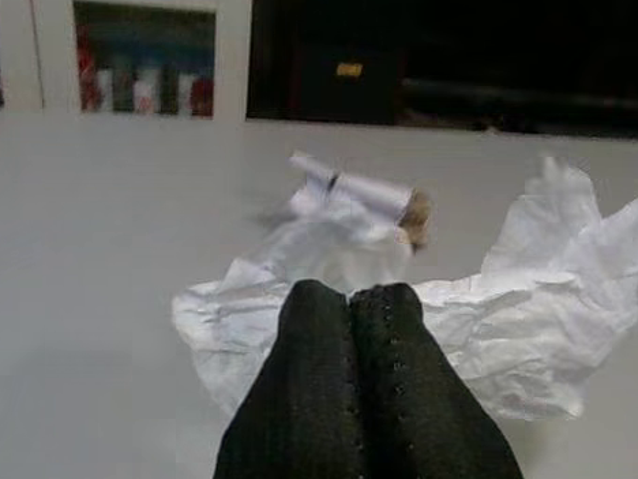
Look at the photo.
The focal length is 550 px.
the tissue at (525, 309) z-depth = 12.8 cm.
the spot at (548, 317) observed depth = 12.9 cm.
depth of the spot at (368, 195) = 38.0 cm.
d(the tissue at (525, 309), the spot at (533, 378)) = 1.8 cm.
